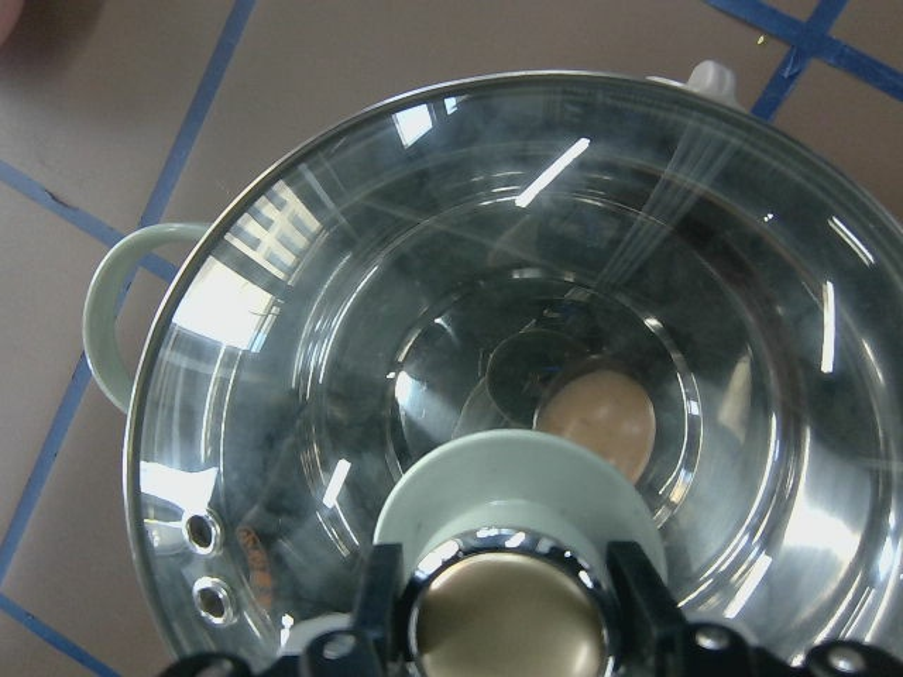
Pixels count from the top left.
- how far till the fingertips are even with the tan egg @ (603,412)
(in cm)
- 10.8 cm
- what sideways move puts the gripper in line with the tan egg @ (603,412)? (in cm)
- right by 4.8 cm
